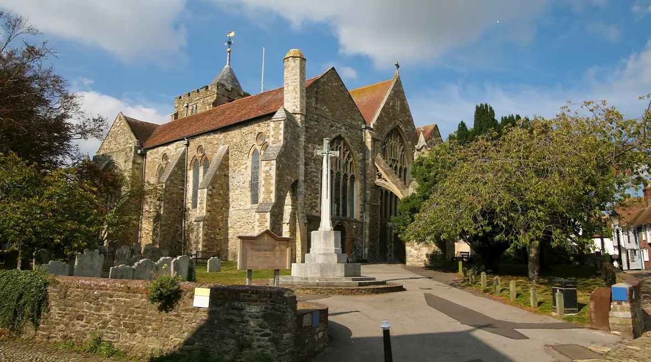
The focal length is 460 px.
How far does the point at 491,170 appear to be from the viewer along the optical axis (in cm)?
1552

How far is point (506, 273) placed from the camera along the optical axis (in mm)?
23234

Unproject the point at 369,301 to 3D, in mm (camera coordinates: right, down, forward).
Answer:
(1244, 3419, 12992)

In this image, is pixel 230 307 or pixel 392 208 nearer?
pixel 230 307

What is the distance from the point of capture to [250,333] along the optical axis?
745 cm

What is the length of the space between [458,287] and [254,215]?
12.5 metres

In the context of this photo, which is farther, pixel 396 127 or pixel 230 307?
pixel 396 127

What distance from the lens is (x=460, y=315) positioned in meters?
11.6

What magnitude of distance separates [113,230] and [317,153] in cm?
1215

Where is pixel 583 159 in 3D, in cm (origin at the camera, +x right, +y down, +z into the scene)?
(804, -68, 1426)

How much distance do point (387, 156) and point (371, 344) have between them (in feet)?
78.8

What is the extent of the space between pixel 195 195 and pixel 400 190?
13.6 meters

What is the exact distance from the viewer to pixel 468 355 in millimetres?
8156

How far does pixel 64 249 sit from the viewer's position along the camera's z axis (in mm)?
16719

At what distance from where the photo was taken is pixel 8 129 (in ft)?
62.6

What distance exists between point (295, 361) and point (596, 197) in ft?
39.1

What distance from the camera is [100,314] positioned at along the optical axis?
8.88 metres

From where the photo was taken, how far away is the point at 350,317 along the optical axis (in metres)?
10.7

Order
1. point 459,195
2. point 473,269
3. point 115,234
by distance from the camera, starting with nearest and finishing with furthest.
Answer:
point 459,195, point 473,269, point 115,234

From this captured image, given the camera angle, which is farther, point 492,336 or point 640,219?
point 640,219

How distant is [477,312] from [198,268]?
13.6 meters

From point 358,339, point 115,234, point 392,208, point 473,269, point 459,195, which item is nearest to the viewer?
point 358,339

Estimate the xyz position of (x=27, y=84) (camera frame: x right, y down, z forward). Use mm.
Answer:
(-13558, -4377, 20828)
